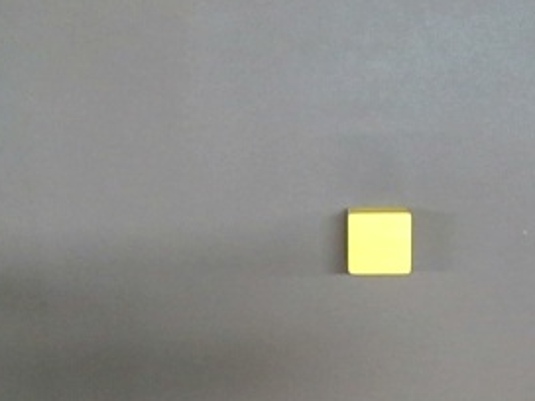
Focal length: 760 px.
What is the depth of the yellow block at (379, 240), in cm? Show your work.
Real span: about 5.2 cm
Endpoints: (379, 209), (379, 274)
Span in pixels = 274 - 209 = 65 px
Distance = focal length * real span / span in pixels = 760 * 5.2 / 65 = 60.8 cm
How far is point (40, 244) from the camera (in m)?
0.658
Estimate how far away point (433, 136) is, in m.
0.649
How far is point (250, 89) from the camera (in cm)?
64.0
